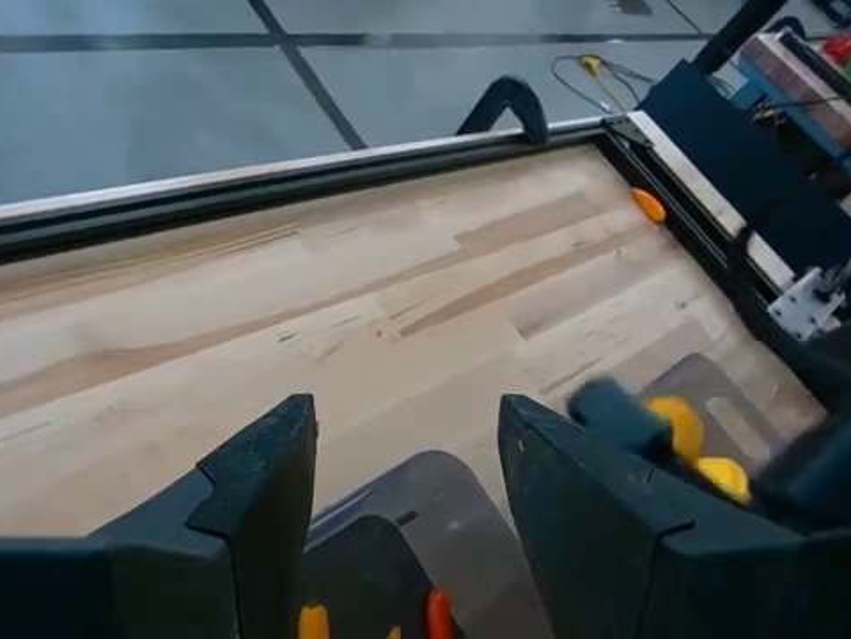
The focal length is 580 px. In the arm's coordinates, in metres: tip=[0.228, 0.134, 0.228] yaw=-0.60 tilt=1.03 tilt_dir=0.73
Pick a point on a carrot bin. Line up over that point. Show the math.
Carrot bin: pixel (394, 531)
Where the gripper would land: (206, 624)
Error right in the picture ≈ 0.105 m
Error up in the picture ≈ 0.057 m
Picture right, in the arm's axes = (cos(yaw), sin(yaw)) = (cos(-0.60), sin(-0.60)) = (0.825, -0.565)
Picture up, in the arm's axes = (-sin(yaw), cos(yaw)) = (0.565, 0.825)
Move = error right × picture right + error up × picture up = 0.105 × (0.825, -0.565) + 0.057 × (0.565, 0.825) = (0.119, -0.012) m
New position = tip + move = (0.228, 0.134) + (0.119, -0.012) = (0.347, 0.122) m
Distance to move = √(0.119² + (-0.012)²) = 0.120 m
Lined up before moving (within 0.02 m)? 0.120 ≥ 0.02, so no
